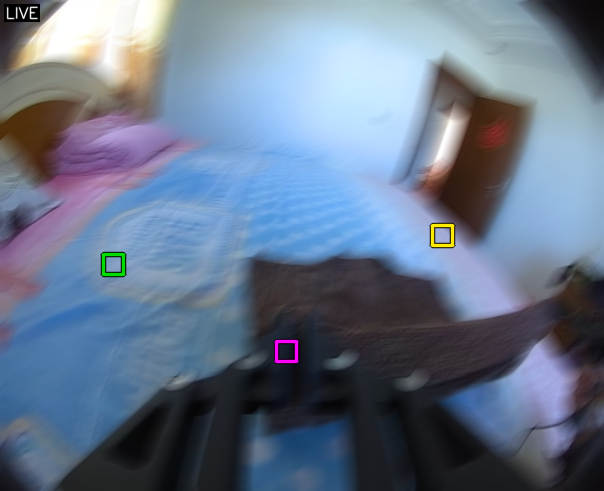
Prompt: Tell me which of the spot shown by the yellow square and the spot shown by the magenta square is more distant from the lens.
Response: spot shown by the yellow square

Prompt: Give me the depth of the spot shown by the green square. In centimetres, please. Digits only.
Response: 31.4

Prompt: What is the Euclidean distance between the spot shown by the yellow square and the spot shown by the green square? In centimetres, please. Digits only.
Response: 102.6

